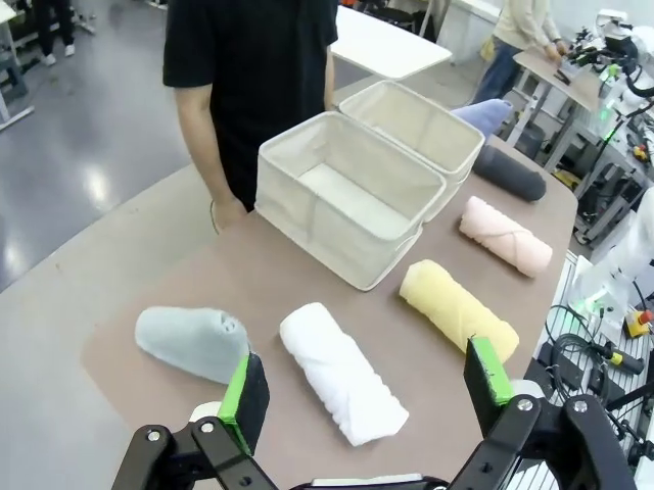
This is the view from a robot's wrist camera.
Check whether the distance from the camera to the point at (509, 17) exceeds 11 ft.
no

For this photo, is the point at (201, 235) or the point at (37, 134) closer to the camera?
The point at (201, 235), I think.

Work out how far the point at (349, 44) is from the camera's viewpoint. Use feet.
Roughly 4.3 ft.

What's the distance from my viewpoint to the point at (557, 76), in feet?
Somewhere near 5.4 ft.

